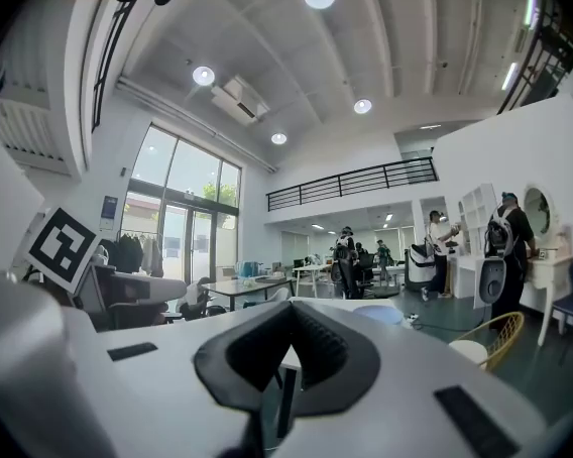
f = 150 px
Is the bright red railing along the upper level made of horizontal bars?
The railing does have horizontal bars, but it is black, not red.
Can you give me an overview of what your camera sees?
I'm in a bright, high-ceilinged room with white walls, tall windows and an upper level with a railing. There are tables and chairs around the room, and several people are standing toward the middle and right, including one wearing a backpack near a white vanity with a mirror. My dark gripper fingers are in the foreground, and a tilted black-and-white square marker is on the left.
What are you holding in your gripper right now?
Nothing that I can see.
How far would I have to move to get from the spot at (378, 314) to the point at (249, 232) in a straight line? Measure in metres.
About 5.13 m
